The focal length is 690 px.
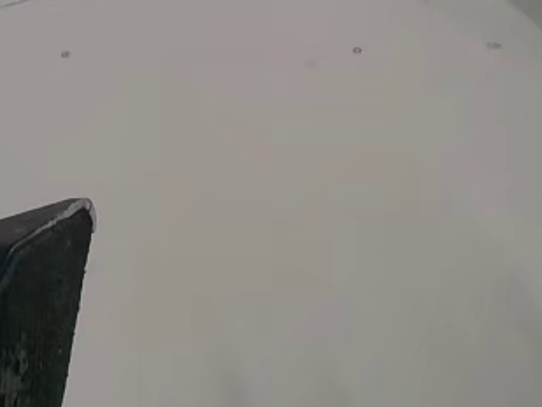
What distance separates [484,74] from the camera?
8.99 inches

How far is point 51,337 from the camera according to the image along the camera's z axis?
8.5 cm

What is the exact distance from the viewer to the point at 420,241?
185 mm

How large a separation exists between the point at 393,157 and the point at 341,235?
3.4cm

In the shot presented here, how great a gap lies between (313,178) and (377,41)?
0.231ft

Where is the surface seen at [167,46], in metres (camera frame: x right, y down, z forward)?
(-0.039, -0.059, 0.254)

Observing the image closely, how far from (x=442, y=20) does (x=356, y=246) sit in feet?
0.359

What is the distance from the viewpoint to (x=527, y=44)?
23.6 cm

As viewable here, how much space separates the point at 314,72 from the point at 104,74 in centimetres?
7.6

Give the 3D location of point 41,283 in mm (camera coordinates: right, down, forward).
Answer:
(-27, 9, 81)

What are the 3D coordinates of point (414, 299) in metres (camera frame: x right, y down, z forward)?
(0.035, 0.023, 0.173)

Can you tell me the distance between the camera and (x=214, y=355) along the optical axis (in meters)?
0.167

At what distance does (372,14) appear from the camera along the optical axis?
10.10 inches

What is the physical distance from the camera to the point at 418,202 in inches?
7.63

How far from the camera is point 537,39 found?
23.8 centimetres

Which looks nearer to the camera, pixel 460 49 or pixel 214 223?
pixel 214 223

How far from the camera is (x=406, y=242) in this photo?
0.185 metres

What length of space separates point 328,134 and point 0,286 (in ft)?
0.508

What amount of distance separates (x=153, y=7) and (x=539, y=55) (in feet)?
0.483
